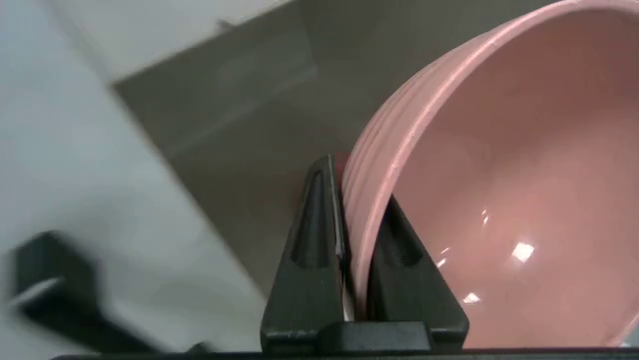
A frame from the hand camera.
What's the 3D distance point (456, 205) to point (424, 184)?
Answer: Estimated: 2.6 centimeters.
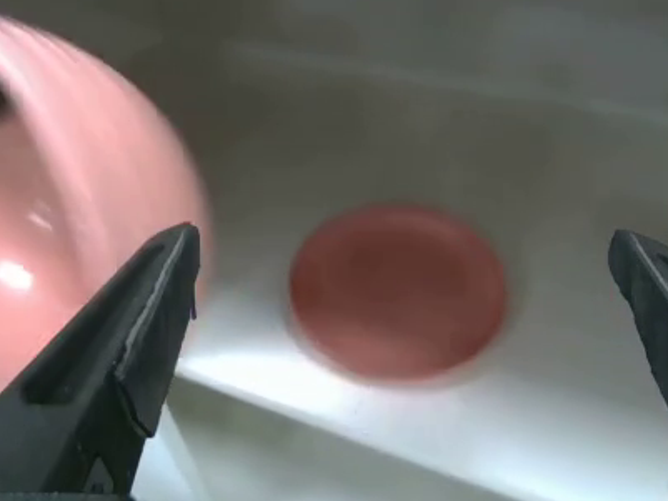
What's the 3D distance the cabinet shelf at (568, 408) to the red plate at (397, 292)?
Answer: Estimated: 14.9 centimeters.
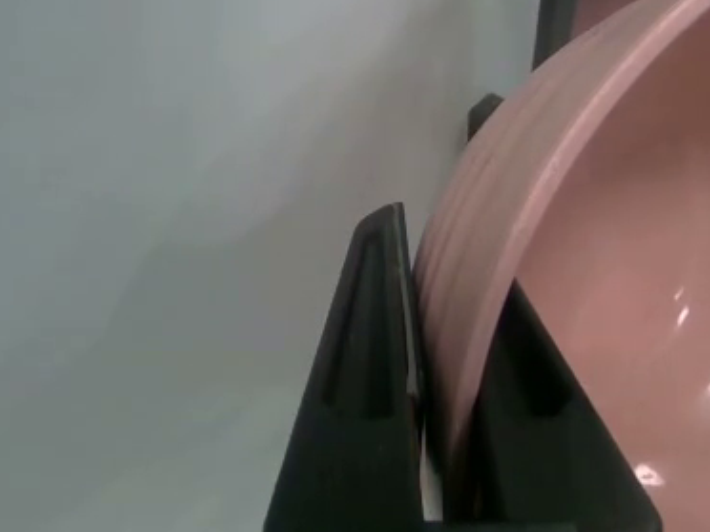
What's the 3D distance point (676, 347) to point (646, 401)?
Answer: Estimated: 1.6 centimeters.
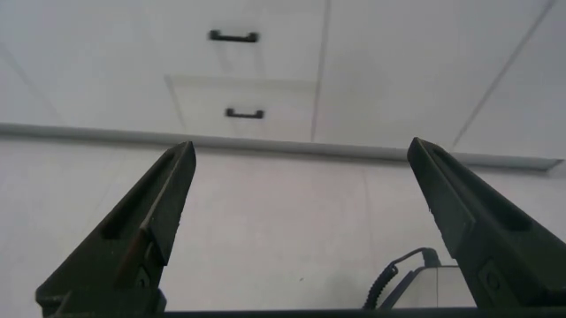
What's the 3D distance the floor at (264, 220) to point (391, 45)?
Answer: Estimated: 52.3 centimeters.
